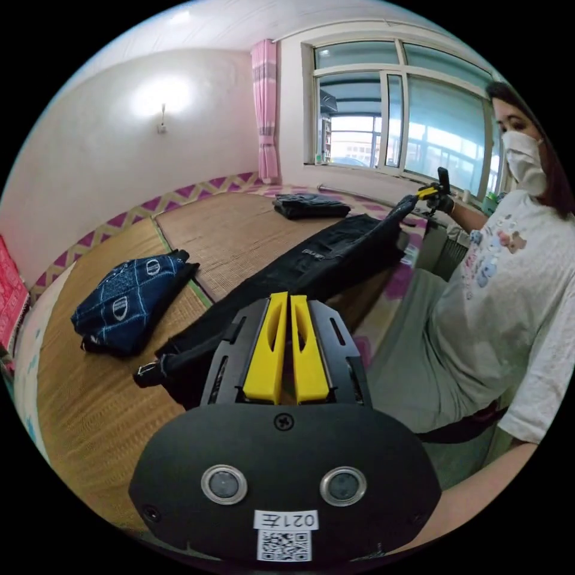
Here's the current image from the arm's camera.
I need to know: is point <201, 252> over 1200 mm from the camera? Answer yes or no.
No.
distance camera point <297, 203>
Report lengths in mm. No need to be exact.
About 886 mm.
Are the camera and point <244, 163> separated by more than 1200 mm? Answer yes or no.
Yes.
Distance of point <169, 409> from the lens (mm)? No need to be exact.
About 225 mm.
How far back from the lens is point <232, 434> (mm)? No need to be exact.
About 41 mm.
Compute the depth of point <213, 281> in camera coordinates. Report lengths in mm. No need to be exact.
About 524 mm.
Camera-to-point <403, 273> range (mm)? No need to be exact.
About 559 mm.
